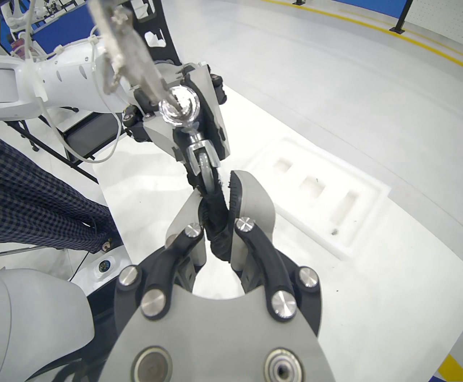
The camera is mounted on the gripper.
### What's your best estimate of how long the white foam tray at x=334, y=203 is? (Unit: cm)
31.0 centimeters

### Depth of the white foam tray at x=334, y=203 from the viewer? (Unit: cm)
39.3 centimeters

